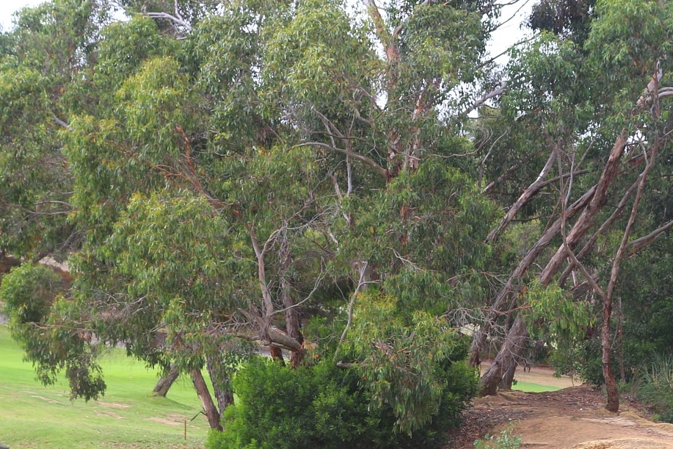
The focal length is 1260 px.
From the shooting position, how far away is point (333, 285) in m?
32.5

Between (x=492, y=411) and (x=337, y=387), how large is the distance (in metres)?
6.00

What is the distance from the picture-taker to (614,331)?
39794mm

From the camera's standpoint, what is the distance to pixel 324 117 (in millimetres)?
29202

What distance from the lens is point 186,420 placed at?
50796 millimetres

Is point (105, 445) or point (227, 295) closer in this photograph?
point (227, 295)

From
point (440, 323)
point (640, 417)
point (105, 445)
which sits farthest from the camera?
point (105, 445)

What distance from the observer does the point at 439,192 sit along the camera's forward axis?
29908mm

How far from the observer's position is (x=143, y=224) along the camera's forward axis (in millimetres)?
28457

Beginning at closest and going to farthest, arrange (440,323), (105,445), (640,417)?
(440,323) < (640,417) < (105,445)

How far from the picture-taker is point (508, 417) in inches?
1324

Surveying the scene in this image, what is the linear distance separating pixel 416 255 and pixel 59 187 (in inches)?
396

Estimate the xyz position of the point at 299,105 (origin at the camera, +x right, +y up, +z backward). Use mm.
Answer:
(-796, 2655, -28698)

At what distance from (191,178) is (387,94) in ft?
16.2

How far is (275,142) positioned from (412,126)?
3.57 m

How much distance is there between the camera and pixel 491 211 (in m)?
30.3

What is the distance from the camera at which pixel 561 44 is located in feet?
102

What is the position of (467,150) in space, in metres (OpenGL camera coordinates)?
(3.25, 1.84, -31.09)

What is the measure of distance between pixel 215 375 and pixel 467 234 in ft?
22.8

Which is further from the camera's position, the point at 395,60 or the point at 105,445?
the point at 105,445

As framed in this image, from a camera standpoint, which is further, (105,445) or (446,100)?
(105,445)

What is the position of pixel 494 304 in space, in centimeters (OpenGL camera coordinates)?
(415, -210, -3292)

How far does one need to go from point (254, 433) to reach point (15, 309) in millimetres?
7814
